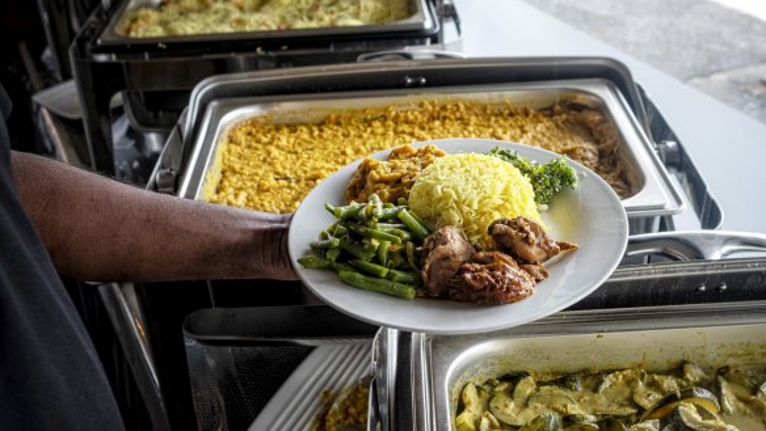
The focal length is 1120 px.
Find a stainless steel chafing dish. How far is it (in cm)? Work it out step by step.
Location: (447, 81)
Endpoints: (192, 97), (684, 152)
Apparent span = √((684 − 192)² + (152 − 97)²) = 495 px
Actual span ≈ 59.0 cm
Distance from the camera = focal length × actual span ÷ apparent span = 1120 × 59.0 ÷ 495 = 133.5 cm
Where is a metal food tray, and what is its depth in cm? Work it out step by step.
Location: (518, 96)
Endpoints: (207, 112), (648, 143)
Apparent span = √((648 − 207)² + (143 − 112)²) = 442 px
Actual span ≈ 51.0 cm
Distance from the camera = focal length × actual span ÷ apparent span = 1120 × 51.0 ÷ 442 = 129.2 cm
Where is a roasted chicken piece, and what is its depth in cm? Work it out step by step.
Location: (526, 240)
Endpoints: (488, 228), (575, 249)
Apparent span = √((575 − 488)² + (249 − 228)²) = 89 px
Actual span ≈ 6.8 cm
Distance from the camera = focal length × actual span ÷ apparent span = 1120 × 6.8 ÷ 89 = 85.6 cm
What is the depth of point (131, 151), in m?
1.734
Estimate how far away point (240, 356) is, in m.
1.117
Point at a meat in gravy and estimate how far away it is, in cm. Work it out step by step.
Location: (491, 265)
Endpoints: (421, 273), (576, 248)
Apparent span = √((576 − 421)² + (273 − 248)²) = 157 px
Actual span ≈ 11.7 cm
Distance from the camera = focal length × actual span ÷ apparent span = 1120 × 11.7 ÷ 157 = 83.5 cm
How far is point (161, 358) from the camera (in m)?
1.204
